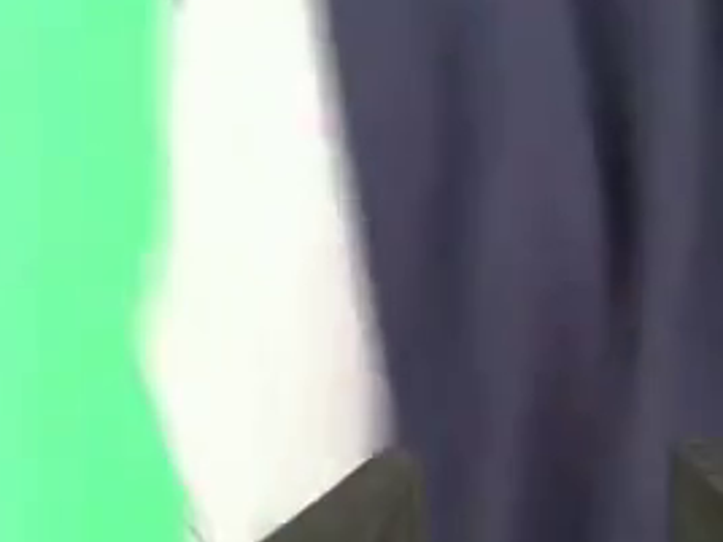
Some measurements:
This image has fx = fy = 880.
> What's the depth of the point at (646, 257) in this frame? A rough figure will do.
About 145 mm
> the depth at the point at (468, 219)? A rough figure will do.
About 148 mm
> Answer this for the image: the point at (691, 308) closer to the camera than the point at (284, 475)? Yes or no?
Yes
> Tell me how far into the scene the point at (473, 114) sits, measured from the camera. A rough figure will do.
About 148 mm
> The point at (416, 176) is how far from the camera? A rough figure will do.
About 150 mm
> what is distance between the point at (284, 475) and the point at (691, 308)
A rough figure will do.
About 105 mm
